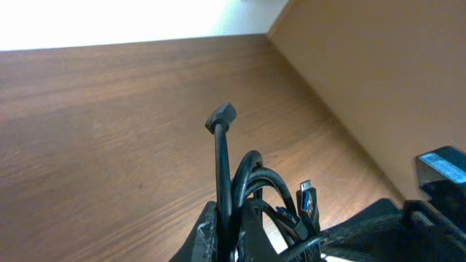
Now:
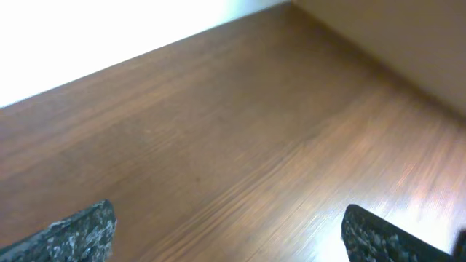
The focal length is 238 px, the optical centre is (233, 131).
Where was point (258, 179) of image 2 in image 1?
[202, 197]
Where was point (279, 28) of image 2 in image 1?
[251, 57]
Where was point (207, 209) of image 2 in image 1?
[143, 220]
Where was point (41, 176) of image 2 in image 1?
out of view
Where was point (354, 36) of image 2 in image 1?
[312, 81]
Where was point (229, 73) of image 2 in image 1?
[196, 86]
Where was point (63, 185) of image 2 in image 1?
out of view
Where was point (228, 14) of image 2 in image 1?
[206, 30]
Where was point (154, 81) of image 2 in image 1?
[116, 75]
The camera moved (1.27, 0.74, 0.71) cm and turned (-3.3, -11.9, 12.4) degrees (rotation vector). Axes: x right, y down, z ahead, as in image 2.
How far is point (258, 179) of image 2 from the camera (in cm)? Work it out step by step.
Match in image 1: (202, 197)
Lens distortion: small
Corrected for the turn = (202, 197) rotated by (3.3, 11.9, -12.4) degrees = (265, 182)
Disparity in x = 265 − 258 = 7 px, too small to triangulate
Depth by eye ≈ 44.3 cm
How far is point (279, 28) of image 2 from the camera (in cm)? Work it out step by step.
Match in image 1: (251, 57)
Lens distortion: small
Corrected for the turn = (251, 57) rotated by (3.3, 11.9, -12.4) degrees = (284, 31)
Disparity in x = 284 − 279 = 5 px, too small to triangulate
Depth by eye ≈ 74.9 cm
